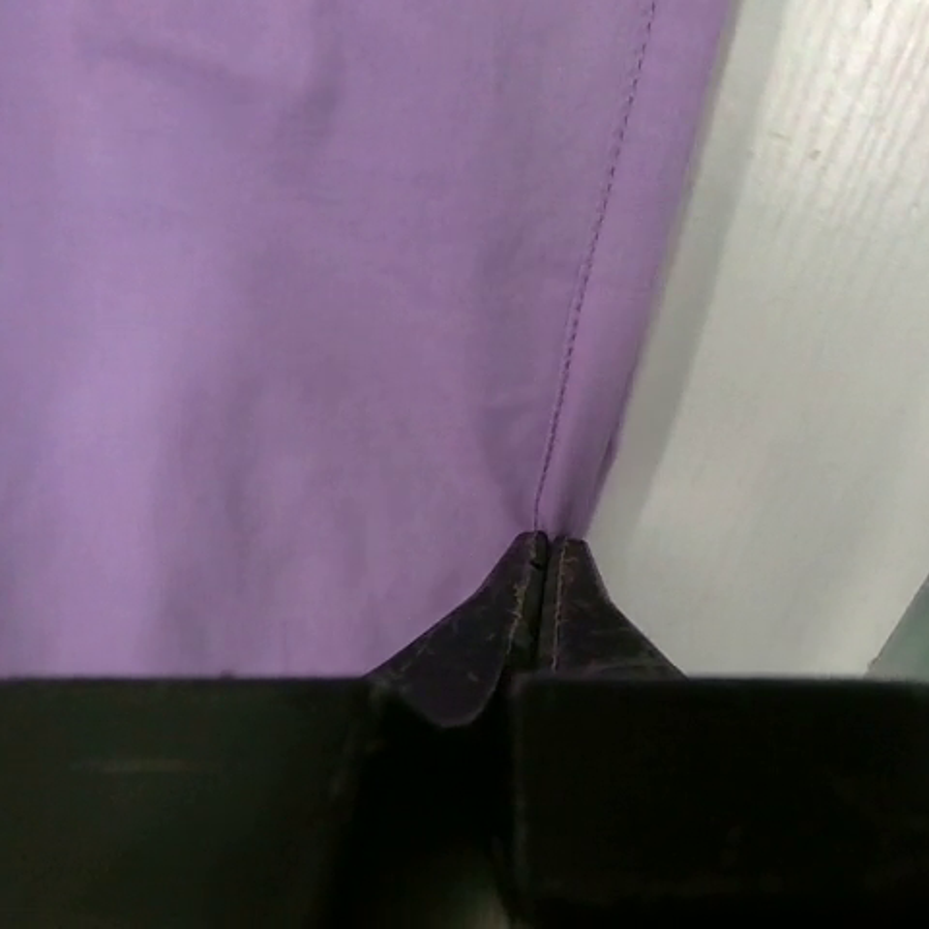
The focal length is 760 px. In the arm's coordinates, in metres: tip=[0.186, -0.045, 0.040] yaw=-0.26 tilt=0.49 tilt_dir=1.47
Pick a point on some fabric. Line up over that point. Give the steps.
Fabric: pixel (318, 256)
Where the gripper would land: (568, 502)
Gap right in the image ≈ -0.051 m
Gap up in the image ≈ 0.054 m
Image right, in the arm's axes = (cos(yaw), sin(yaw)) = (cos(-0.26), sin(-0.26)) = (0.966, -0.257)
Image up, in the arm's axes = (-sin(yaw), cos(yaw)) = (0.257, 0.966)
Move = gap right × image right + gap up × image up = -0.051 × (0.966, -0.257) + 0.054 × (0.257, 0.966) = (-0.035, 0.065) m
Target = tip + move = (0.186, -0.045) + (-0.035, 0.065) = (0.151, 0.020) m
Length of the move = √((-0.035)² + 0.065²) = 0.074 m
Lined up before the move (within 0.02 m)? 0.074 ≥ 0.02, so no
